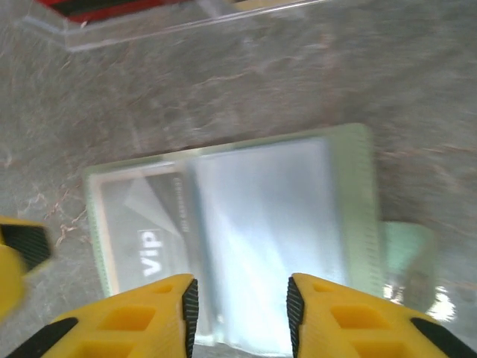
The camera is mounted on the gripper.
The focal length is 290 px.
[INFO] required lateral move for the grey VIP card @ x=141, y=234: Left
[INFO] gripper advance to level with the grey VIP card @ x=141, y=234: 6.0 cm
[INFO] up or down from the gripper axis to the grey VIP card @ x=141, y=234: Down
